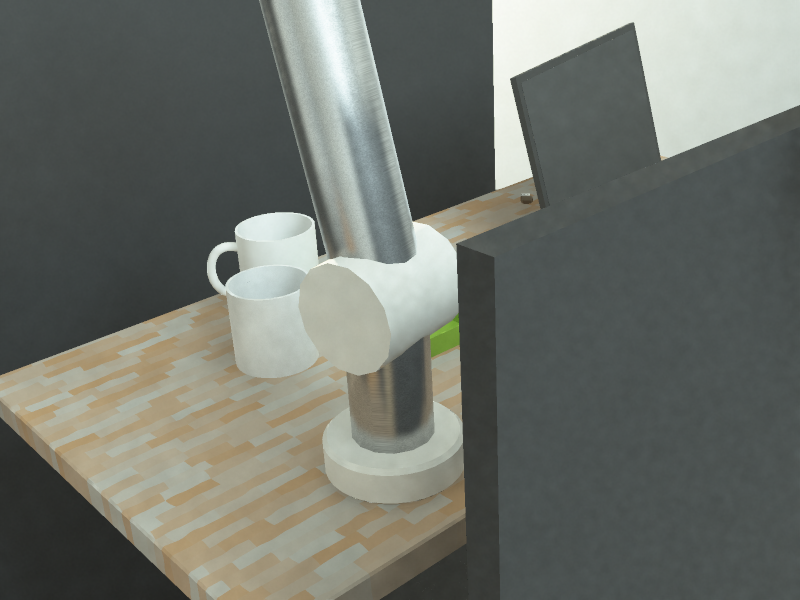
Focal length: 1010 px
camera proximity the surface at (383, 458) vs the mug at (269, 322)	the surface at (383, 458)
depth diff the surface at (241, 326) - the surface at (686, 583)	17.7 inches
the surface at (594, 138) rearward offset from the surface at (330, 293)	22.4 inches
camera-to-surface at (339, 423) distance	34.4 inches
lens-to-surface at (511, 288) distance	15.0 inches
